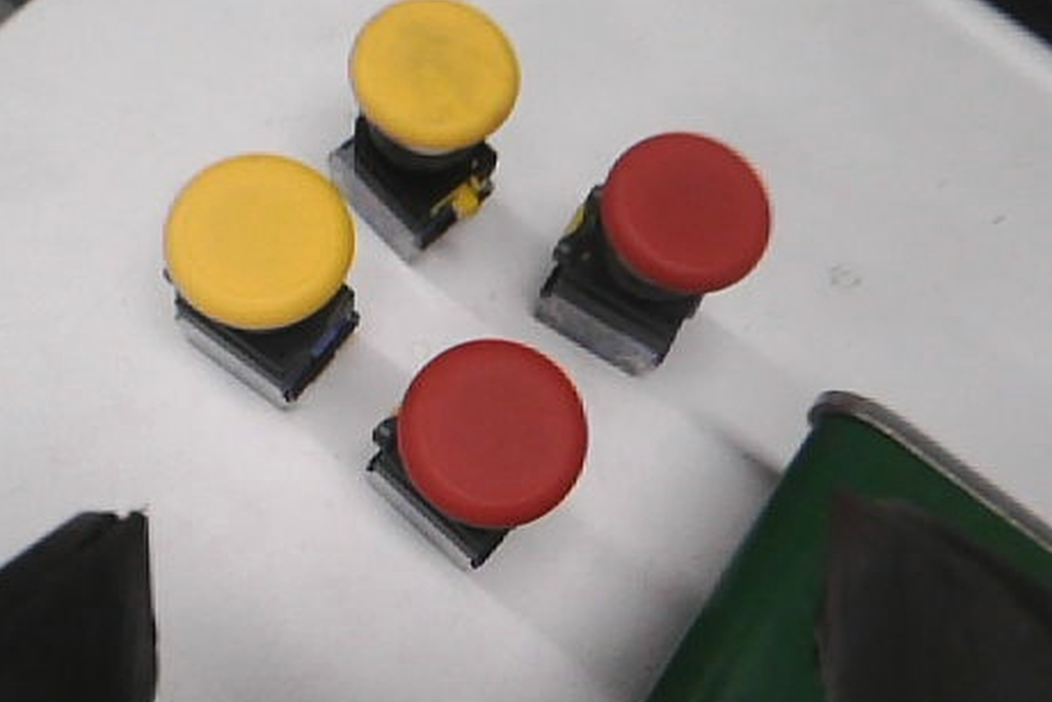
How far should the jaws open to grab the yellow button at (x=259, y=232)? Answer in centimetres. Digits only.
3.7

